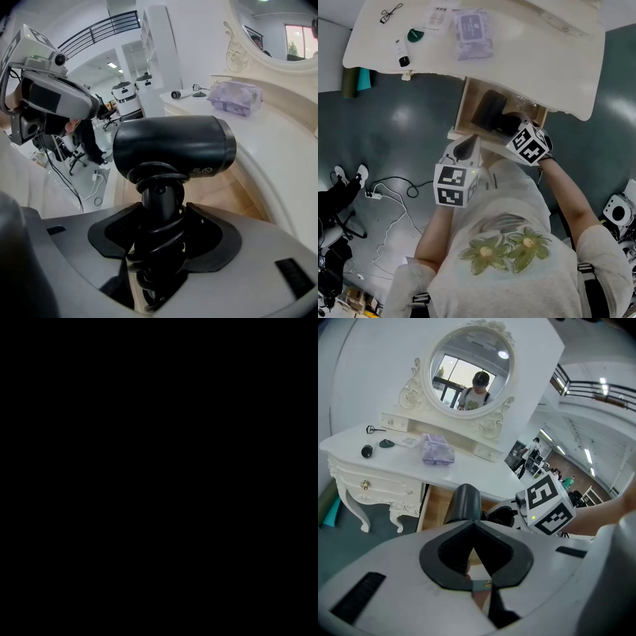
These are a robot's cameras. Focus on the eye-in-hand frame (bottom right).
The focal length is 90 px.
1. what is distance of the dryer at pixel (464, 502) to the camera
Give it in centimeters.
16.4 centimeters
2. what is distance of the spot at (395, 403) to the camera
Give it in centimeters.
34.0 centimeters
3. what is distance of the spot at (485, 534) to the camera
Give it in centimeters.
8.3 centimeters
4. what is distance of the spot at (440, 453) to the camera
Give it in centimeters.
27.1 centimeters
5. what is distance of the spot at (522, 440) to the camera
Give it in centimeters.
350.2 centimeters
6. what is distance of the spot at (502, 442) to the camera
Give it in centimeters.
65.1 centimeters
